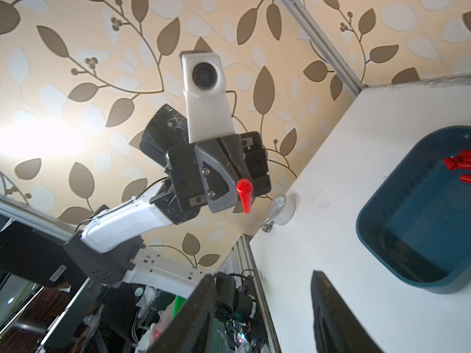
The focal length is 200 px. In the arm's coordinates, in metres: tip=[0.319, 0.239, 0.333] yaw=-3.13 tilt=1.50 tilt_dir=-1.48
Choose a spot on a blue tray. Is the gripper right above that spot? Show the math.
Blue tray: at (371, 225)
Where the gripper would land: below the picture
Error right in the picture ≈ -0.002 m
Error up in the picture ≈ 0.224 m
Picture right, in the arm's axes = (cos(yaw), sin(yaw)) = (cos(-3.13), sin(-3.13)) = (-1.000, -0.012)
Picture up, in the arm's axes = (-sin(yaw), cos(yaw)) = (0.012, -1.000)
Move = error right * picture right + error up * picture up = -0.002 * (-1.000, -0.012) + 0.224 * (0.012, -1.000) = (0.005, -0.224) m
Goal = tip + move = (0.319, 0.239) + (0.005, -0.224) = (0.324, 0.015) m
Length of the move = sqrt(0.005^2 + (-0.224)^2) = 0.224 m
Lined up (within 0.02 m)? 0.224 >= 0.02, so no
